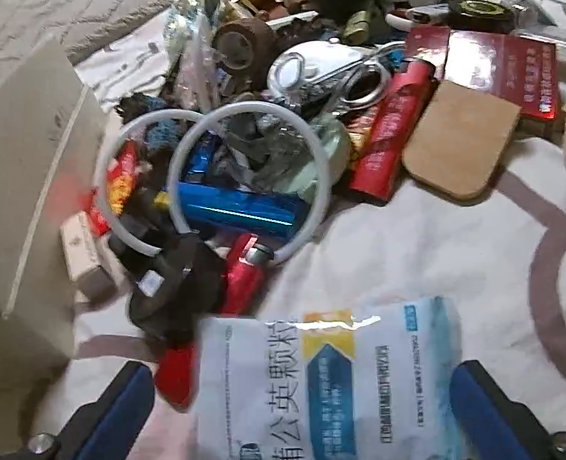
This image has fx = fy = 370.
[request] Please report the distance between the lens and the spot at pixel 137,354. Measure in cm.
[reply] Close to 15.4 centimeters.
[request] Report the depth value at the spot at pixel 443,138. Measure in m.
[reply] Depth: 0.155 meters.
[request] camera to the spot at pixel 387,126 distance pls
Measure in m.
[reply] I'd say 0.168 meters.
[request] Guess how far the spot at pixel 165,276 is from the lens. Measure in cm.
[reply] 15.3 centimeters or so.
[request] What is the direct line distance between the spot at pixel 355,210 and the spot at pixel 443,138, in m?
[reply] Around 0.054 meters, point to point.
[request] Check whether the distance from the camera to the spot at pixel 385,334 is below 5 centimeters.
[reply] No
